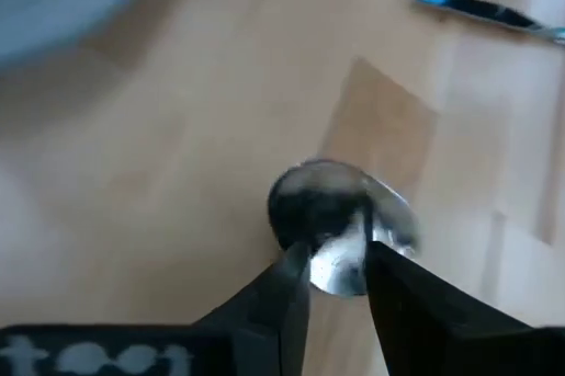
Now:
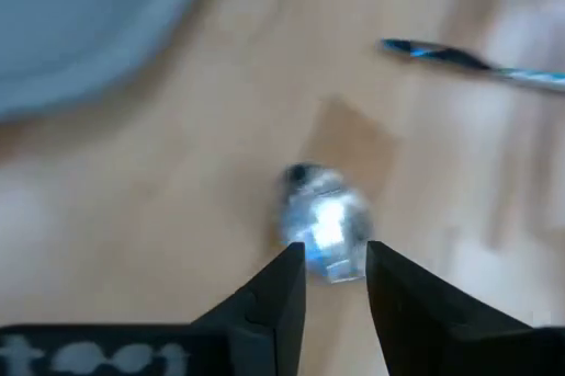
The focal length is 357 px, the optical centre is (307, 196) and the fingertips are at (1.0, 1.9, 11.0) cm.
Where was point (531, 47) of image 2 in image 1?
out of view
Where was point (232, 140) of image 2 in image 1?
[241, 117]
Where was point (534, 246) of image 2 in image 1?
out of view
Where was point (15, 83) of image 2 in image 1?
out of view
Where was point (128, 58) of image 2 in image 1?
[104, 4]
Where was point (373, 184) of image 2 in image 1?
[410, 165]
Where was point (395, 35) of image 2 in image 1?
out of view
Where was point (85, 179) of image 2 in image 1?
[60, 165]
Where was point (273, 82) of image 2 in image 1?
[289, 44]
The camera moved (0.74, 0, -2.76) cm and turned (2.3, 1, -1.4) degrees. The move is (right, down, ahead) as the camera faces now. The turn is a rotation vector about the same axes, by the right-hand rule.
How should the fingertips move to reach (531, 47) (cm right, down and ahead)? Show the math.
Same point in image 1: out of view, so can't triangulate
Depth: about 27.2 cm
Right of the camera: about 17.3 cm
Down from the camera: about -11.5 cm
From the fingertips = (right, down, depth) - fingertips = (17.3, -11.5, 27.2) - (1.0, 1.9, 11.0) = (16.3, -13.4, 16.2) cm
Would the fingertips close on that exact spot? no
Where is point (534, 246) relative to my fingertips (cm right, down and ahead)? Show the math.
Same point in image 1: out of view, so can't triangulate
Depth: about 22.6 cm
Right of the camera: about 14.6 cm
Down from the camera: about 3.2 cm
From the fingertips = (right, down, depth) - fingertips = (14.6, 3.2, 22.6) - (1.0, 1.9, 11.0) = (13.6, 1.3, 11.6) cm
Would the fingertips close on that exact spot? no
